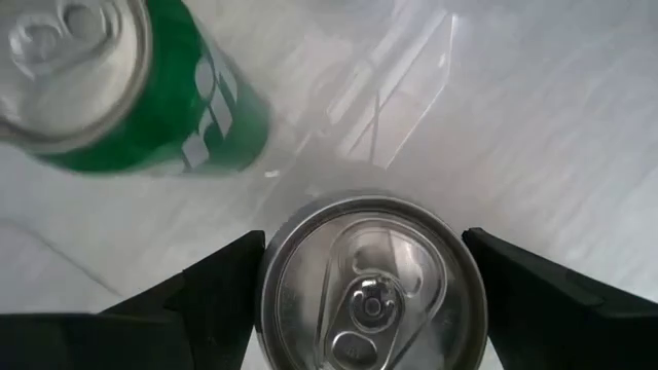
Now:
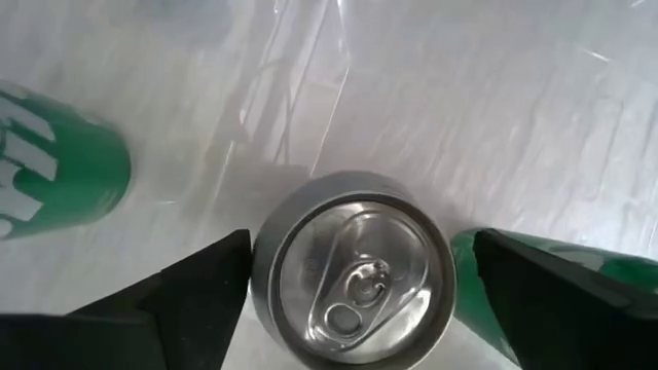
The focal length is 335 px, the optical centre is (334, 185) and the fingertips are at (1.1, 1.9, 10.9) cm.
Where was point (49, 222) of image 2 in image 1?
[204, 172]
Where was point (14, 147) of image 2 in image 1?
[214, 100]
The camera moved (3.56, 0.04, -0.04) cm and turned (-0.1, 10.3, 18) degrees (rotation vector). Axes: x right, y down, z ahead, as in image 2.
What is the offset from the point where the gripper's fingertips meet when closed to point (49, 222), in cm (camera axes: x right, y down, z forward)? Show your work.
Match in image 1: (204, 172)
Lens distortion: small
Corrected for the turn = (204, 172) rotated by (0.1, -10.3, -18) degrees = (132, 225)
Shift in x = 132 - 49 = 83 px
Pixels from centre = 132 - 334 = -202 px
Depth = (focal length × move right - pixels from centre × move ahead) / shift = (335 × 3.56 - (-202) × (-0.04)) / 83 = (1192.6 - 8.08) / 83 = 1184.52 / 83 = 14.3 cm
Right of the camera ≈ -12.4 cm
Down from the camera ≈ 1.6 cm
From the fingertips = (right, down, depth) - fingertips = (-12.4, 1.6, 14.3) - (1.1, 1.9, 10.9) = (-13.5, -0.3, 3.4) cm
Would the fingertips close on that exact spot? no
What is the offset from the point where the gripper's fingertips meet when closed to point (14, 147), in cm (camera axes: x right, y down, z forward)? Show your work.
Match in image 1: (214, 100)
Lens distortion: small
Corrected for the turn = (214, 100) rotated by (0.1, -10.3, -18) degrees = (118, 147)
Shift in x = 118 - 14 = 104 px
Pixels from centre = 118 - 334 = -216 px
Depth = (focal length × move right - pixels from centre × move ahead) / shift = (335 × 3.56 - (-216) × (-0.04)) / 104 = (1192.6 - 8.64) / 104 = 1183.96 / 104 = 11.4 cm
Right of the camera = (x - centre x) × depth / focal length = (14 - 334) × 11.4 / 335 = -10.9 cm
Down from the camera = (y - centre y) × depth / focal length = (147 - 185) × 11.4 / 335 = -1.3 cm
From the fingertips = (right, down, depth) - fingertips = (-10.9, -1.3, 11.4) - (1.1, 1.9, 10.9) = (-12.0, -3.2, 0.5) cm
Would the fingertips close on that exact spot? no
